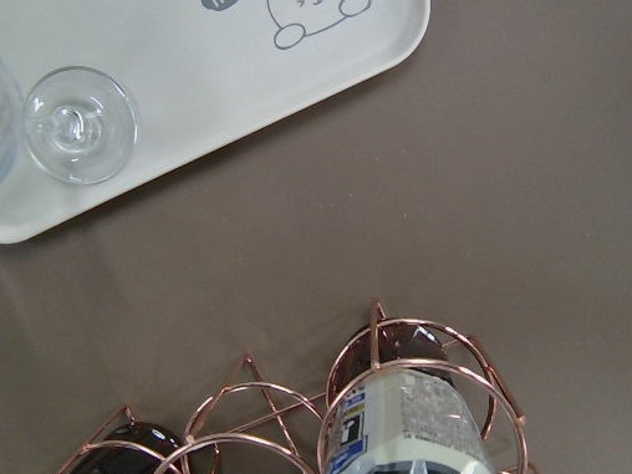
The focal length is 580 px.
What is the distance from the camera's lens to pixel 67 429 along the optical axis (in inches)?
14.90

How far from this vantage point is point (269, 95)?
335mm

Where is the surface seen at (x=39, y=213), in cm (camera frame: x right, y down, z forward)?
(-17.0, -1.5, 35.2)

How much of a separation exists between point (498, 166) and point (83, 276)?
0.263 metres

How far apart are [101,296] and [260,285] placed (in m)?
0.101

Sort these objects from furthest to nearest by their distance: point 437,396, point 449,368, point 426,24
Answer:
point 426,24, point 449,368, point 437,396

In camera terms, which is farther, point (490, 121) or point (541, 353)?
point (541, 353)

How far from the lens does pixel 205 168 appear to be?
13.66 inches

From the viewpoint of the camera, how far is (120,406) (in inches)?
14.73

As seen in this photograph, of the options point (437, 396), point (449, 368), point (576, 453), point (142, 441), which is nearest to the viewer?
point (437, 396)

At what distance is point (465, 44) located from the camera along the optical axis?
329 mm

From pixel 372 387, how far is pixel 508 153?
17.6 cm

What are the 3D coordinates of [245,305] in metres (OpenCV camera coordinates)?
(-0.044, 0.043, 0.360)

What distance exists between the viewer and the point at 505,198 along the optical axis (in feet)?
1.125

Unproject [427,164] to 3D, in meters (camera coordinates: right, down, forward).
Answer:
(0.066, -0.043, 0.341)

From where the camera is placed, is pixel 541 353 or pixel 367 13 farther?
pixel 541 353

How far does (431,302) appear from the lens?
355 mm

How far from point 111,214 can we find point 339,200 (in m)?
0.140

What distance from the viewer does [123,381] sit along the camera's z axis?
0.371 m

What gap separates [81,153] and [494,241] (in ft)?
0.833

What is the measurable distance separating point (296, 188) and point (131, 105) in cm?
11.0

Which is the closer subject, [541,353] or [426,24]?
[426,24]

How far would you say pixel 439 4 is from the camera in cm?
32.5
